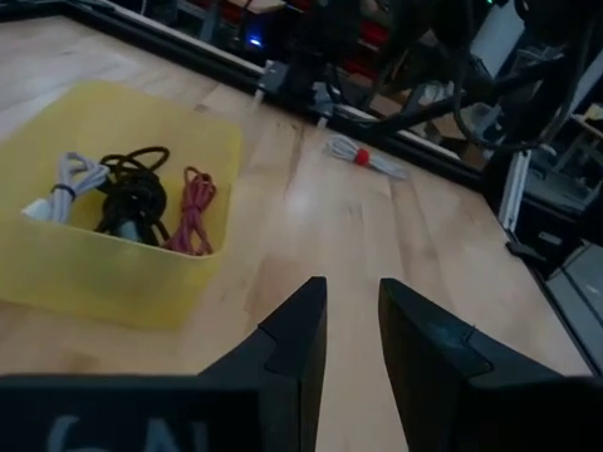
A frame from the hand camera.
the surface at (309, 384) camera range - 2.7 in
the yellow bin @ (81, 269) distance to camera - 8.1 in
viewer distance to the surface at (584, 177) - 143.1 in
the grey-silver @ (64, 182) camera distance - 10.5 in
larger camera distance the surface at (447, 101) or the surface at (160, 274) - the surface at (447, 101)
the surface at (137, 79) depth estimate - 20.3 in
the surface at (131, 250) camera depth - 7.8 in
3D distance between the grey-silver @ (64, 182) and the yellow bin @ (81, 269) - 3.5 in
